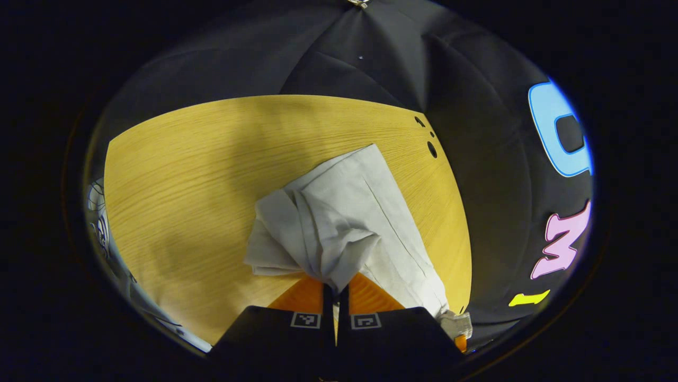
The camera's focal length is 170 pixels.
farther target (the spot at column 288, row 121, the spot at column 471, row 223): the spot at column 471, row 223
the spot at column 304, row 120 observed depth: 17.4 cm
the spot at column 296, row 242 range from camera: 11.7 cm
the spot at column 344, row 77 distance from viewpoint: 45.2 cm
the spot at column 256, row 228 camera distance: 11.3 cm
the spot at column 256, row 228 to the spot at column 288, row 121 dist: 12.8 cm
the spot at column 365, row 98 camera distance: 52.7 cm
